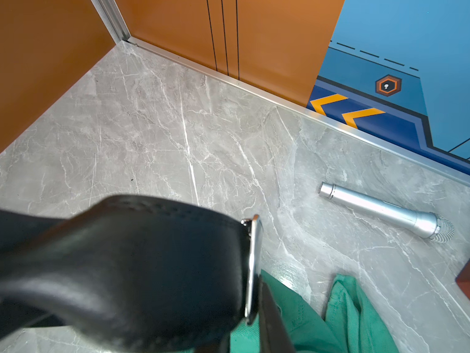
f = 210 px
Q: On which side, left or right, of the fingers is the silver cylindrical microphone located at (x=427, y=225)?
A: right
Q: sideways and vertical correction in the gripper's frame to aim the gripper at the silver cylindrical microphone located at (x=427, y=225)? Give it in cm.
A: right: 32.6 cm, then down: 15.5 cm
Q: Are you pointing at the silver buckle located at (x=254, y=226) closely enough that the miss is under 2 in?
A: yep
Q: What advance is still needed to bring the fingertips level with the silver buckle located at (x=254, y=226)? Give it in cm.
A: 0.7 cm
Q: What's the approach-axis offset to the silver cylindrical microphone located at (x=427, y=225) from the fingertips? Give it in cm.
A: 23.7 cm
